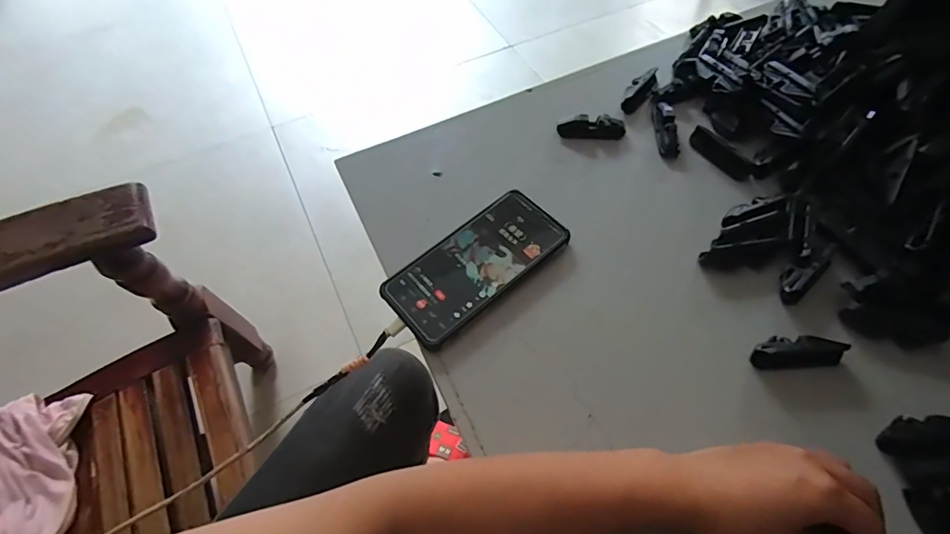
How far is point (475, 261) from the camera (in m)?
0.408
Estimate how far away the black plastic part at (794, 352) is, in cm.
36.2
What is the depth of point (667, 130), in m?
0.482
